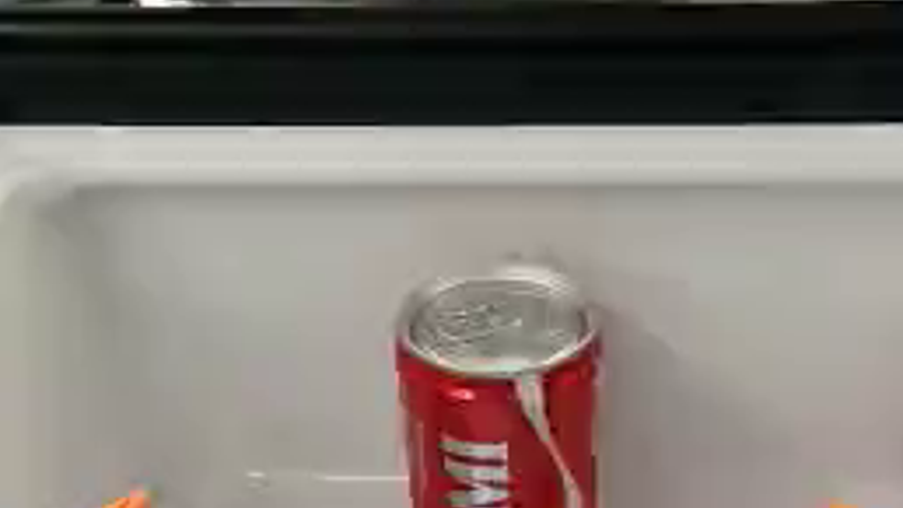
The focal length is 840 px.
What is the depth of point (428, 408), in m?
0.22
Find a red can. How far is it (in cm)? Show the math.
Location: (502, 345)
Endpoints: (407, 425), (589, 425)
Apparent size = 589 - 407 = 182 px
Physical size: about 4.9 cm
Distance = focal length * physical size / apparent size = 840 * 4.9 / 182 = 22.6 cm
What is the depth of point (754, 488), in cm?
28.5
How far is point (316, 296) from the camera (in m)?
0.26
